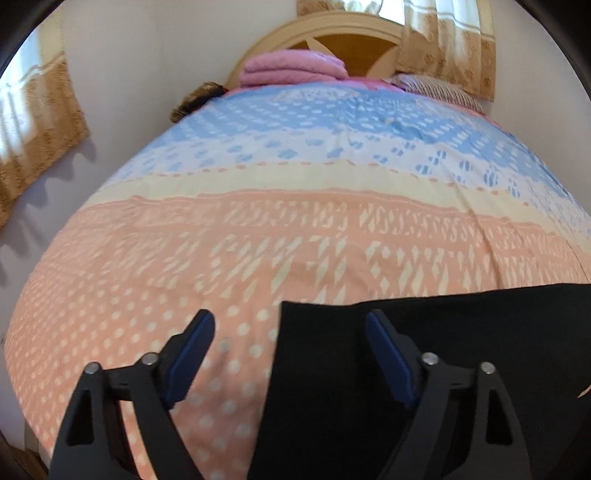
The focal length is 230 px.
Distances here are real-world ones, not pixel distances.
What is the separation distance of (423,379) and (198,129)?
2.148ft

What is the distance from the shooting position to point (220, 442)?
100mm

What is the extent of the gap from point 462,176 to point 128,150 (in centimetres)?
169.3

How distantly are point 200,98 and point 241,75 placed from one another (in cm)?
35.4

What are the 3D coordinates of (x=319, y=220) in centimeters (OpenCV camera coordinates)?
(3.1, -3.4, 22.7)

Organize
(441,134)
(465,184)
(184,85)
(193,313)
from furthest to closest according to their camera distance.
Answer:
1. (184,85)
2. (441,134)
3. (465,184)
4. (193,313)

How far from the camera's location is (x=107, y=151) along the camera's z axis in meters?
0.952

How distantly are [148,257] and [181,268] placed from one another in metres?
0.053

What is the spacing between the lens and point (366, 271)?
0.184 meters

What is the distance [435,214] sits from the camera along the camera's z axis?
221mm

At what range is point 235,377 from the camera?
133 mm

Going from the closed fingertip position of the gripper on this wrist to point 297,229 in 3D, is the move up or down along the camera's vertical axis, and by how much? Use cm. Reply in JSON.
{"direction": "up", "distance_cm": 5.8}

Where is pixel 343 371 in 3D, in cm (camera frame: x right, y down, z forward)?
(3.3, 7.0, 11.9)

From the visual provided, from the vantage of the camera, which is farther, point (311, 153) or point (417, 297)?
point (311, 153)

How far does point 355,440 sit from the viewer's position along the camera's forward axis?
90 millimetres

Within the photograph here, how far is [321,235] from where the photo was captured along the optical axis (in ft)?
0.699

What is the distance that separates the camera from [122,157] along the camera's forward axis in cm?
108.9

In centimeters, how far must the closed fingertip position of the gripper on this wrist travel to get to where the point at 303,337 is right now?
2.1

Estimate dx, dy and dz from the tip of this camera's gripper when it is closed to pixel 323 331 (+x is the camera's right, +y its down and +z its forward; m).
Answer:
(0.022, 0.015, 0.007)

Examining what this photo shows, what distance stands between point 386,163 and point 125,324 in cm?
37.9

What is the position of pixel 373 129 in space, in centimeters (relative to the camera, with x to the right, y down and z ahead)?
(17.6, -25.8, 39.8)

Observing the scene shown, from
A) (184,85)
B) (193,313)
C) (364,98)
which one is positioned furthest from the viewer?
(184,85)

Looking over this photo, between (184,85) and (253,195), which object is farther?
(184,85)

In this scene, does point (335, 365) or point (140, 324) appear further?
point (140, 324)

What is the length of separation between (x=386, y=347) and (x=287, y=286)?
10.5cm

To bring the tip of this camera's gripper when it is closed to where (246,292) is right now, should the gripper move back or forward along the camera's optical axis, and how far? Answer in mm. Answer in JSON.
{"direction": "forward", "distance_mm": 48}

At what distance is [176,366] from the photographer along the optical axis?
0.067m
